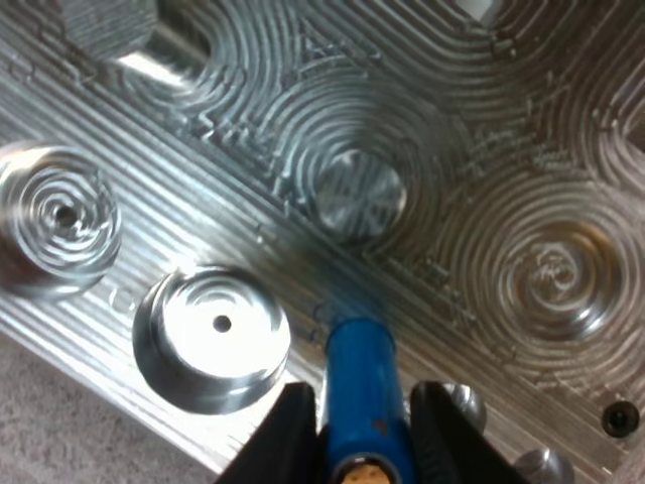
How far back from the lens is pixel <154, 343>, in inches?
In camera coordinates, pixel <154, 343> has a depth of 6.6 inches.
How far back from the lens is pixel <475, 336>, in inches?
In camera coordinates, pixel <475, 336> has a depth of 6.5 inches.
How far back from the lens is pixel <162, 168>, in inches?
In camera coordinates, pixel <162, 168> has a depth of 6.2 inches.
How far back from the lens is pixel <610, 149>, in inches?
In camera coordinates, pixel <610, 149> has a depth of 6.3 inches.
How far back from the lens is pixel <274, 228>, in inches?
In camera coordinates, pixel <274, 228> has a depth of 6.3 inches.
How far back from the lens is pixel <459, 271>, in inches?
In camera coordinates, pixel <459, 271> has a depth of 6.4 inches.
